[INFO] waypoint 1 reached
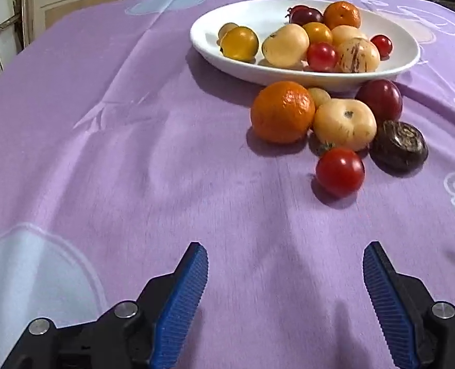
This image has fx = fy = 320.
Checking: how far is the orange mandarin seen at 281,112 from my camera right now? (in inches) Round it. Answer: 8 inches
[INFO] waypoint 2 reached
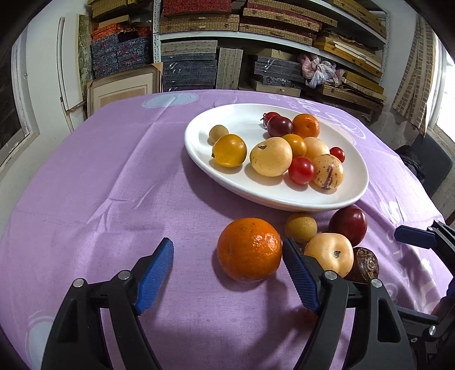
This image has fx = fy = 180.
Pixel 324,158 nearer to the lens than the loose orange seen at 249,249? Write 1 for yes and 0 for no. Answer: 0
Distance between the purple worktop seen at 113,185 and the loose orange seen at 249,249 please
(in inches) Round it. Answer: 7 inches
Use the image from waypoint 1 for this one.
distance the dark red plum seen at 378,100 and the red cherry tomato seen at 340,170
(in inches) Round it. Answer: 3 inches
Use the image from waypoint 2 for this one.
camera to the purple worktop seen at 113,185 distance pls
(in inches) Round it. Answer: 7 inches
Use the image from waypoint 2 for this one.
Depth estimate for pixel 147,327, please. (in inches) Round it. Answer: 4 inches
